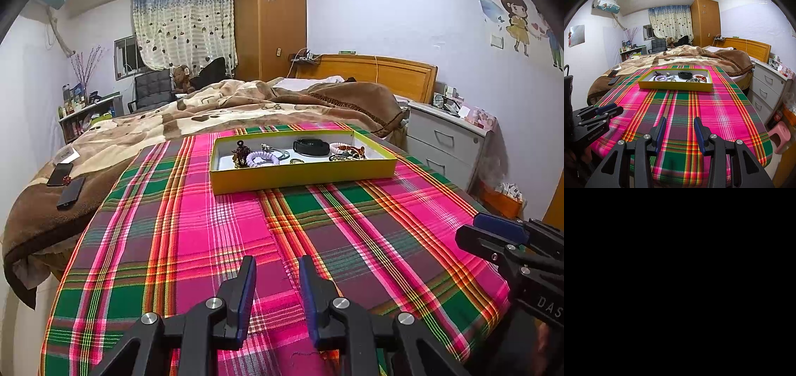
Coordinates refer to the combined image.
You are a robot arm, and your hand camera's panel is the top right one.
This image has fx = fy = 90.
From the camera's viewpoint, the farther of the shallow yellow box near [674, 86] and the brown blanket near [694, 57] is the brown blanket.
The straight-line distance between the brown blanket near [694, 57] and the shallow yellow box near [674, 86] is 92.1 cm.
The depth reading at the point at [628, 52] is 212.9 cm.
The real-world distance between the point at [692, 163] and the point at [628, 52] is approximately 290.7 cm.
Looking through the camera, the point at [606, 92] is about 56.1 cm away.
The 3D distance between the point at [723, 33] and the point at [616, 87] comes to 232.4 cm.
